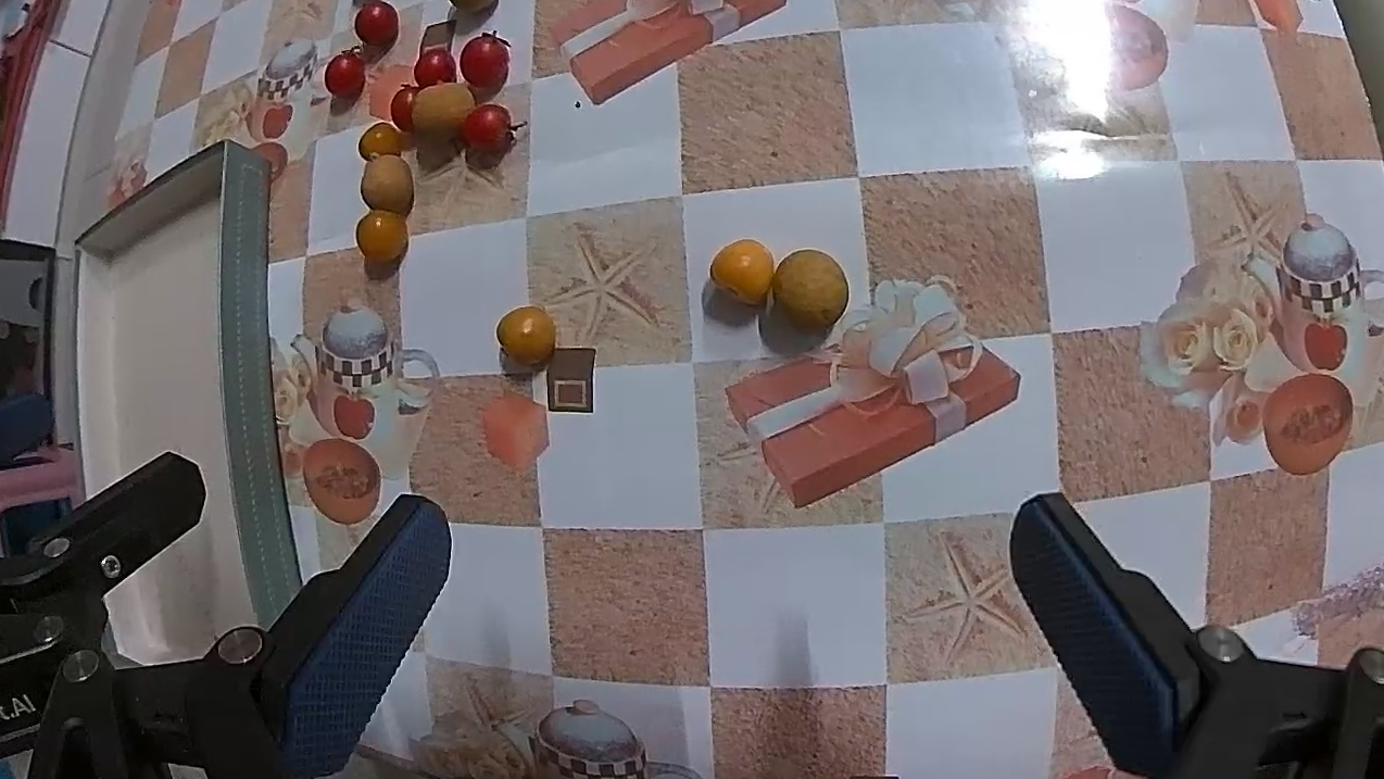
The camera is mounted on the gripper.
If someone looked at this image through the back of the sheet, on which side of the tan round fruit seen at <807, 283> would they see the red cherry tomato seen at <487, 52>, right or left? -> right
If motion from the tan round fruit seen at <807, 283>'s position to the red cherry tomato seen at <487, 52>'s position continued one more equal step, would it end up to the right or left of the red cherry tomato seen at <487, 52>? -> left
